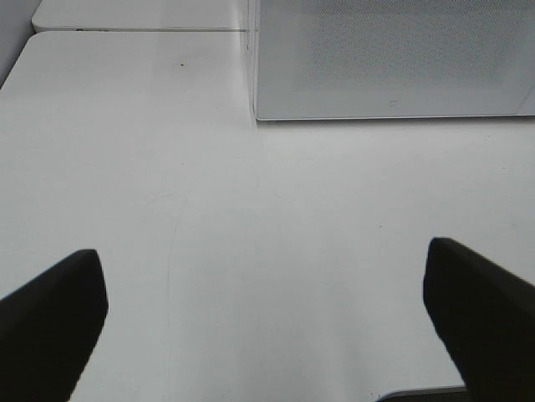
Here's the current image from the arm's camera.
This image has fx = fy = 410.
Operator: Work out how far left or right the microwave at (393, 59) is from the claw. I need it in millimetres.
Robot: 156 millimetres to the right.
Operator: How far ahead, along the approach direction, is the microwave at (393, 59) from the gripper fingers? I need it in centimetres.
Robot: Approx. 40.5 centimetres.
